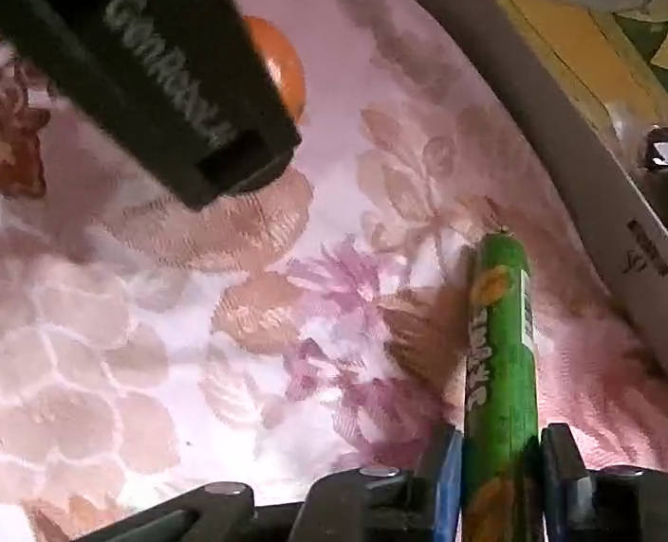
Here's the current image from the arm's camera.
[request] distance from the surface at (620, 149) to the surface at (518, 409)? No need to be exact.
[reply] The distance is about 16 centimetres.
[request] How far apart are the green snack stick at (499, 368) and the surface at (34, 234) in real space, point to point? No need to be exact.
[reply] I get 12 centimetres.
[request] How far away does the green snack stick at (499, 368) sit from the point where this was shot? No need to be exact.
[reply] About 16 centimetres.
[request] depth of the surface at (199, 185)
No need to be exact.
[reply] About 10 centimetres.
